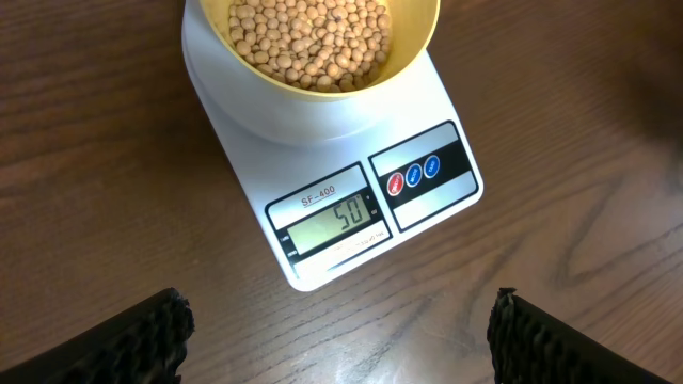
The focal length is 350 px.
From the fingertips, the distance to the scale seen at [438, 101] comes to 186 mm.
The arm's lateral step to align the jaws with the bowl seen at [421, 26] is 42 mm right.
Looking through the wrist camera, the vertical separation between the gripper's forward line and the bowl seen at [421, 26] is 71 mm up.
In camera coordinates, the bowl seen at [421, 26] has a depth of 187 mm.
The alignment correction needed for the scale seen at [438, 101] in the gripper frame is 65 mm right and 23 mm up.
